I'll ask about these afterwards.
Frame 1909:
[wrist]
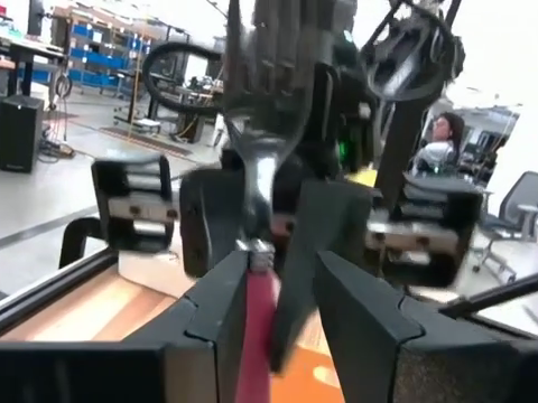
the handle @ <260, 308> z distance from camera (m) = 0.116
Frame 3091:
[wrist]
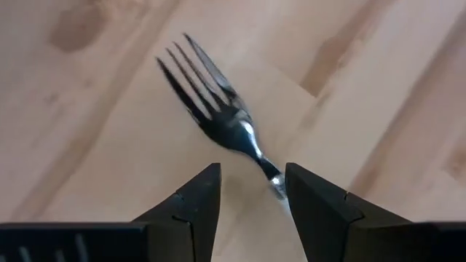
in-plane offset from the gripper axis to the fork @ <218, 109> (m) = 0.017 left and 0.028 up
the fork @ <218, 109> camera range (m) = 0.108
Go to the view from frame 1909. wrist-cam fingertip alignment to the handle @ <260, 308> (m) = 0.007 left and 0.015 down
